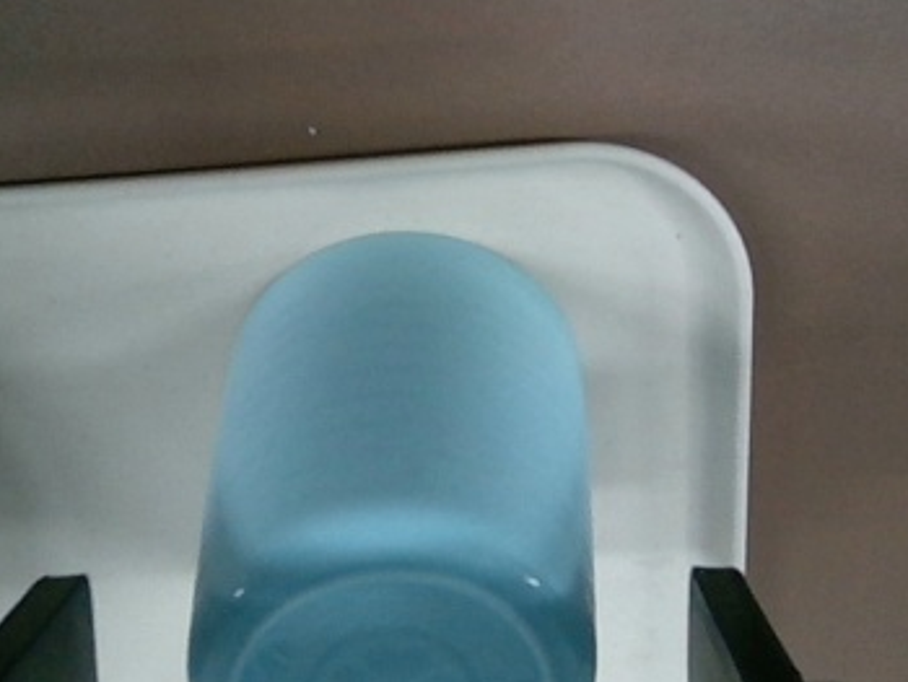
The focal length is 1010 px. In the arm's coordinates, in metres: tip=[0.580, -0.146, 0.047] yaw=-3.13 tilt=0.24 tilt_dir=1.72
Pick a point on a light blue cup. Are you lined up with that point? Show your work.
Light blue cup: at (390, 654)
Where the gripper would land: (396, 590)
Gap right in the picture ~ 0.000 m
Gap up in the picture ~ 0.016 m, ignoring height (the point only appears below the landing spot because of the viewpoint)
Picture right, in the arm's axes = (cos(yaw), sin(yaw)) = (cos(-3.13), sin(-3.13)) = (-1.000, -0.012)
Picture up, in the arm's axes = (-sin(yaw), cos(yaw)) = (0.012, -1.000)
Move = gap right * picture right + gap up * picture up = 0.000 * (-1.000, -0.012) + 0.016 * (0.012, -1.000) = (0.000, -0.016) m
New position = tip + move = (0.580, -0.146) + (0.000, -0.016) = (0.580, -0.162) m
Distance to move = sqrt(0.000**2 + (-0.016)**2) = 0.016 m
Lined up (within 0.02 m)? 0.016 < 0.02, so yes
